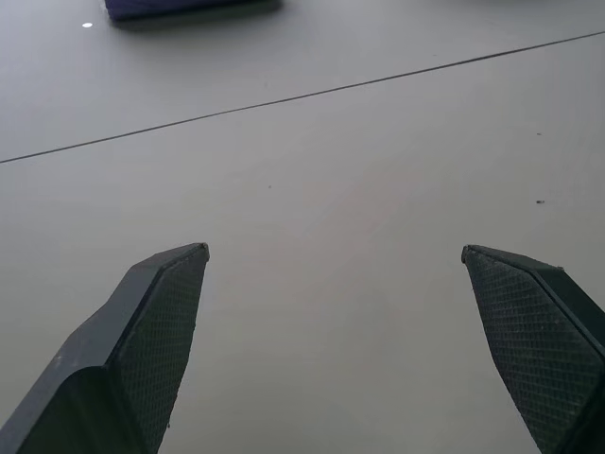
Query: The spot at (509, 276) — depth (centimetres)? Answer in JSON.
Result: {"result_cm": 8.1}
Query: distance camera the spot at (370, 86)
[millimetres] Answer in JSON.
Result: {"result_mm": 230}
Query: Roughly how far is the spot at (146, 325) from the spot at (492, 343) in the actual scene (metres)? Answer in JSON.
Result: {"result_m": 0.076}
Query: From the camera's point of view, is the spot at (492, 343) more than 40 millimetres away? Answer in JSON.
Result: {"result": true}
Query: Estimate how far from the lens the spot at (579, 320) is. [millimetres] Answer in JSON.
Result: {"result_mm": 61}
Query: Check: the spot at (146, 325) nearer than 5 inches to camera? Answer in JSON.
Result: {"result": true}
